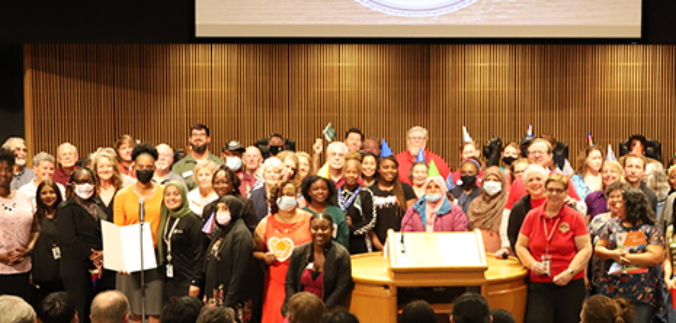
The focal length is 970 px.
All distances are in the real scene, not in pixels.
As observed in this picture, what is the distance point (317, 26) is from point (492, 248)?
487 cm

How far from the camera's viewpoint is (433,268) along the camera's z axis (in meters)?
6.05

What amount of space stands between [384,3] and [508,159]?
277 centimetres

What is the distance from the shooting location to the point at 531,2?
1099cm

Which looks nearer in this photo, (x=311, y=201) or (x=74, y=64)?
(x=311, y=201)

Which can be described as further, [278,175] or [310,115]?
[310,115]

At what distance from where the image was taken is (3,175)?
23.1 ft

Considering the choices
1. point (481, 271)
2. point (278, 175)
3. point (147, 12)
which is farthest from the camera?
point (147, 12)

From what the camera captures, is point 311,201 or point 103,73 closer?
point 311,201

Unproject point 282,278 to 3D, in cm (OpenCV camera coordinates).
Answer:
(-36, 77, 661)

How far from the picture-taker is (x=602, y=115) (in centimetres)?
1285

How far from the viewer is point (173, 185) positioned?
695 cm

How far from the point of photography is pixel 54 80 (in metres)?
12.9

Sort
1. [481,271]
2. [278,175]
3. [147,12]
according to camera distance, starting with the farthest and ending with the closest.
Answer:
[147,12] > [278,175] > [481,271]

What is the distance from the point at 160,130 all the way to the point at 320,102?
84.3 inches

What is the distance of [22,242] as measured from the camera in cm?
707

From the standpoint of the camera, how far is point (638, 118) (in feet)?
42.0

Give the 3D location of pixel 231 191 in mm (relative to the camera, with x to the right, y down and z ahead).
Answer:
(-773, 213, 7276)

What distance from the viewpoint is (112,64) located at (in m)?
13.0

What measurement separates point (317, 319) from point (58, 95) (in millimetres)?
8972

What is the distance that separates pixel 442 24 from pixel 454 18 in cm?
15

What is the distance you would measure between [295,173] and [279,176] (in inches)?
47.5

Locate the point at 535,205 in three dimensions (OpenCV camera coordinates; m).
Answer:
(1.36, 0.31, 6.68)
